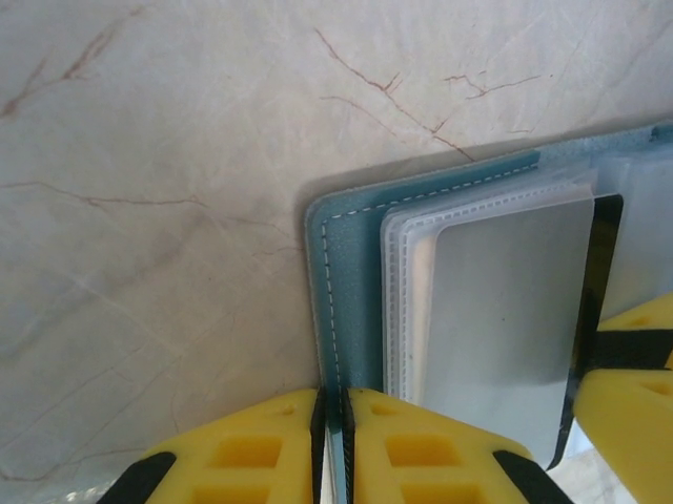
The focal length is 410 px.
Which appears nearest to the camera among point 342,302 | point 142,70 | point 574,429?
point 142,70

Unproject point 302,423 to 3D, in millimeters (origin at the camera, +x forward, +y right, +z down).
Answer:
(71, -5, 30)

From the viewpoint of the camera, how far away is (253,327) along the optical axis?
7.8 cm

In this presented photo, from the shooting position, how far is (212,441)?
0.218ft

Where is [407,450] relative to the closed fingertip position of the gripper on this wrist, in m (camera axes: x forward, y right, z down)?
(-0.023, 0.012, -0.001)

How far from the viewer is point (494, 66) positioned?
8.4 cm

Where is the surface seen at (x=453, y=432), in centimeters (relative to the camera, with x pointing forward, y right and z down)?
(6.8, 2.1, 3.0)

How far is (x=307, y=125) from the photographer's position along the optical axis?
7.0cm

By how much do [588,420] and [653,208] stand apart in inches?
2.69

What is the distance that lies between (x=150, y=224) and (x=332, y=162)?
0.106ft

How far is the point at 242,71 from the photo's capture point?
0.062 m

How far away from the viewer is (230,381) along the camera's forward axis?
0.263 feet

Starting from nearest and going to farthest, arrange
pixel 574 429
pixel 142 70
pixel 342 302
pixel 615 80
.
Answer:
pixel 142 70, pixel 342 302, pixel 615 80, pixel 574 429

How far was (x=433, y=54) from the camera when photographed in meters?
0.076

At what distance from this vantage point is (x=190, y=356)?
7.4 centimetres

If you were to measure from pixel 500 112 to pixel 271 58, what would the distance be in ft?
0.172

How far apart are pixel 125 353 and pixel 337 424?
0.049 meters

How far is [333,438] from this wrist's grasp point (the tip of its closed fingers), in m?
0.008

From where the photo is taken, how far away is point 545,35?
3.44 inches

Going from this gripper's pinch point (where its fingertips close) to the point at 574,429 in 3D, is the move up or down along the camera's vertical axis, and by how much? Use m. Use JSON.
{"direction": "down", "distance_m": 0.021}

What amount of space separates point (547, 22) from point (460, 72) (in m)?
0.025

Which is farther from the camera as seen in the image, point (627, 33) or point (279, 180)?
point (627, 33)

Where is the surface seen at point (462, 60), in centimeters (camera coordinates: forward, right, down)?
(8.0, 2.6, -3.8)

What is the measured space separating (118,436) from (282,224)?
0.157 ft

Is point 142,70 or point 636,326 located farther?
point 636,326

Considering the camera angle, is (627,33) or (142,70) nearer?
(142,70)

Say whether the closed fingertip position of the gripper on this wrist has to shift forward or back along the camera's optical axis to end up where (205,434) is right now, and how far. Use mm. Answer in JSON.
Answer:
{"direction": "back", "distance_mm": 25}
